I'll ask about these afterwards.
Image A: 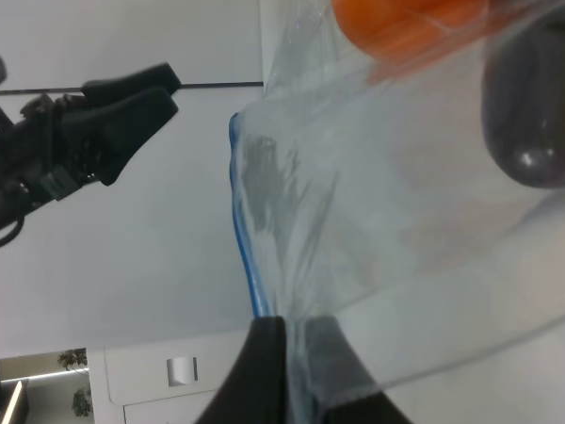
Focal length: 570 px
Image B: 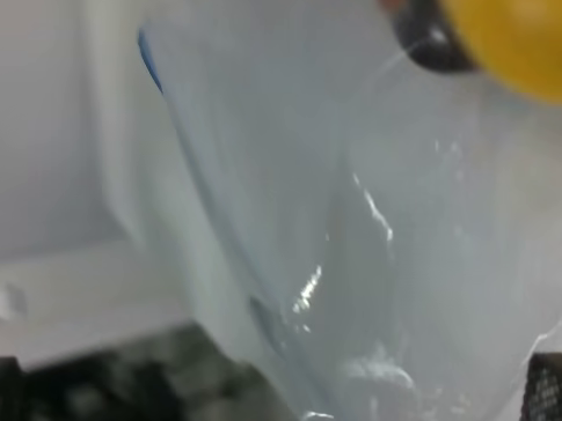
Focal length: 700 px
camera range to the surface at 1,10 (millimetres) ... 525
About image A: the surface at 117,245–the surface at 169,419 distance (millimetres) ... 975
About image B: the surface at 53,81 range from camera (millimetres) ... 568
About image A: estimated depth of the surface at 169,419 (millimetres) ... 1580
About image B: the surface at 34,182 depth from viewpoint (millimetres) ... 617
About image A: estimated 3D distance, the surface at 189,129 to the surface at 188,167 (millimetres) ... 50
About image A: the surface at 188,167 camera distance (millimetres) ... 730
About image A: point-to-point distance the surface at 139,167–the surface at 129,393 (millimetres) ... 980
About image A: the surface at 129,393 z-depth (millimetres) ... 1514
